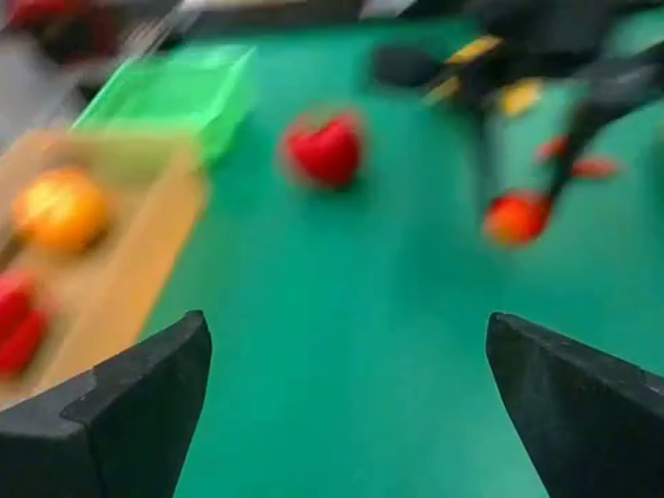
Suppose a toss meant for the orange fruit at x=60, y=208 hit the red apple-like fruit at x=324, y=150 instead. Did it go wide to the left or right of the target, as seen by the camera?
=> right
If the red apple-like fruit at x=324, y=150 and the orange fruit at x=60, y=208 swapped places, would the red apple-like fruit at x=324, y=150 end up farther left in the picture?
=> yes
